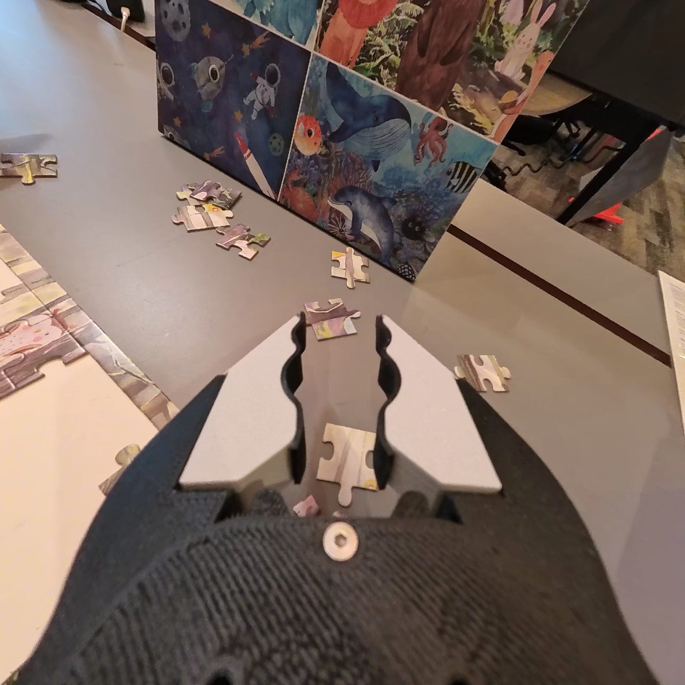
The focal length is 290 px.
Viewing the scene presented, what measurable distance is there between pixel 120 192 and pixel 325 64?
0.191m

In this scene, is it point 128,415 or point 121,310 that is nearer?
point 128,415

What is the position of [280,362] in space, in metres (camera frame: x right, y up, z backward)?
(-0.021, -0.007, -0.099)

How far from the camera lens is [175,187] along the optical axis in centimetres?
25.9

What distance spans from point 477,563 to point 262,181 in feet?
1.022

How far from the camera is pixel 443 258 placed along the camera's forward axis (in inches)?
11.58

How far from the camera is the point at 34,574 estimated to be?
0.112 m

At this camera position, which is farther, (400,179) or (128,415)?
(400,179)

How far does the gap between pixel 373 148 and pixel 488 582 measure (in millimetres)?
259

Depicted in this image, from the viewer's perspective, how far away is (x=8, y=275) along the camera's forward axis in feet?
0.579

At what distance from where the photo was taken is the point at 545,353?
251 millimetres

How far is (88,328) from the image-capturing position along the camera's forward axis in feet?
0.560

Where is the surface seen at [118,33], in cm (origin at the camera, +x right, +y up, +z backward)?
(-31.7, 43.7, -40.6)

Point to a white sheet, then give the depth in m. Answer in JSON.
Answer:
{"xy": [674, 333], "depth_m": 0.312}

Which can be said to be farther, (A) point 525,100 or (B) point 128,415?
(A) point 525,100

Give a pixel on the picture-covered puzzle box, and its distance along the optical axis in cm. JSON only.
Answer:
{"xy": [333, 130], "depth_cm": 22.9}

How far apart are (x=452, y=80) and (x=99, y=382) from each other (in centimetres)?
28.1

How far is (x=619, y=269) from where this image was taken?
366mm

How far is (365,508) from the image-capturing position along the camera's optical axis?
153mm
